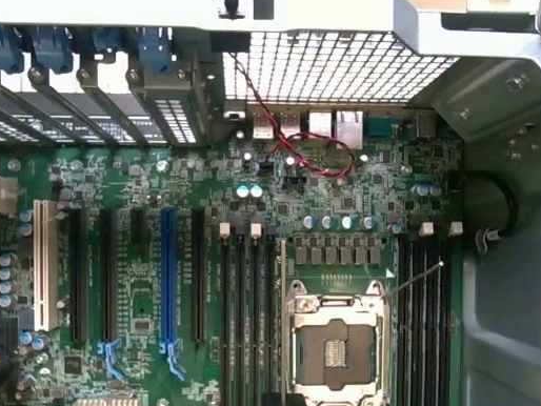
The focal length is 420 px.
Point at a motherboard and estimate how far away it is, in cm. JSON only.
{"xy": [180, 283], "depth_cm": 28.9}
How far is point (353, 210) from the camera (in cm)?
29.3
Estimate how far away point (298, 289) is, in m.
0.292
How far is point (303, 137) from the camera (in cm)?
27.5
